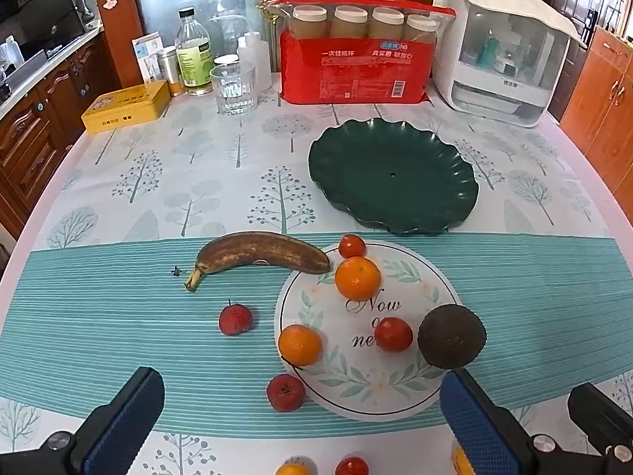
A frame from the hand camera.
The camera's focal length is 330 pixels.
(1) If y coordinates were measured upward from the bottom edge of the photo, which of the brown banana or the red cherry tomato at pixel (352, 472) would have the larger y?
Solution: The brown banana
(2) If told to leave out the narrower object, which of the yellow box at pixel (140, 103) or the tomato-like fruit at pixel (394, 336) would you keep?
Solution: The yellow box
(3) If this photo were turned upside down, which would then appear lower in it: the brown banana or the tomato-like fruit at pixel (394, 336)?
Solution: The brown banana
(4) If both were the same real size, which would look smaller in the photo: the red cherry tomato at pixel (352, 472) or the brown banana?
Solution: The brown banana
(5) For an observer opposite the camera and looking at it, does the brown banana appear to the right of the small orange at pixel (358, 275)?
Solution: Yes
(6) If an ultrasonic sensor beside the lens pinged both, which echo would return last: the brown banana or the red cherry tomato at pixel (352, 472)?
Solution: The brown banana
